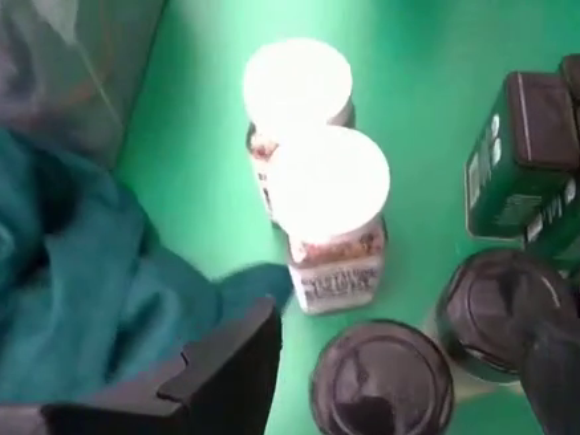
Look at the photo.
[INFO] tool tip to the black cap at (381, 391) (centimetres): 3.2
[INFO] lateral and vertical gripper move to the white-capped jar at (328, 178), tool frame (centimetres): left by 2.0; up by 2.4
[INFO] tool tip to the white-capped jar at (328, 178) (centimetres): 6.6
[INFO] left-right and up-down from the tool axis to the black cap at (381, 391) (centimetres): left by 0.2; down by 3.0
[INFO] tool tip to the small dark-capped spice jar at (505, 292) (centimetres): 5.4
